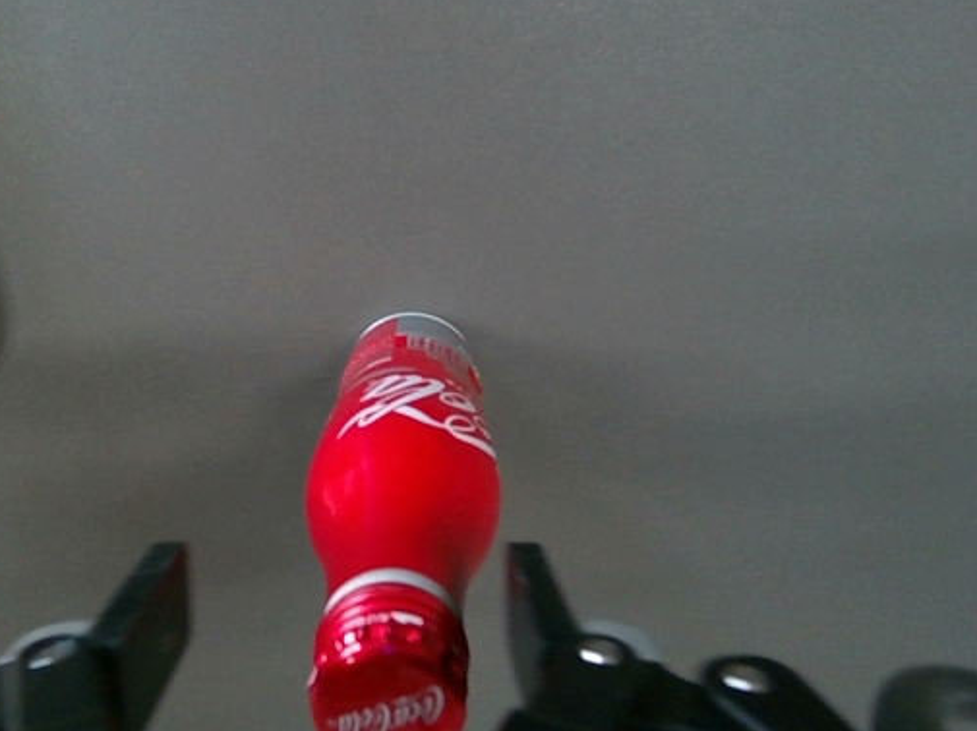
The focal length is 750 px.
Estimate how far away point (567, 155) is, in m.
0.274
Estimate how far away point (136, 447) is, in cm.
30.2
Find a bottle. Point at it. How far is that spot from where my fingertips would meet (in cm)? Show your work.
Where the fingertips would meet: at (337, 572), depth ≈ 15.5 cm
Bottle: at (403, 480), depth ≈ 15.7 cm
Forward = object depth - fingertip depth = 15.7 - 15.5 = 0.2 cm
Right of the fingertips ≈ 1.4 cm
Down from the fingertips ≈ -1.9 cm
Total distance = sqrt(forward^2 + right^2 + down^2) = sqrt(0.2^2 + 1.4^2 + (-1.9)^2) = 2.4 cm
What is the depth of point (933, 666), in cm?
31.7
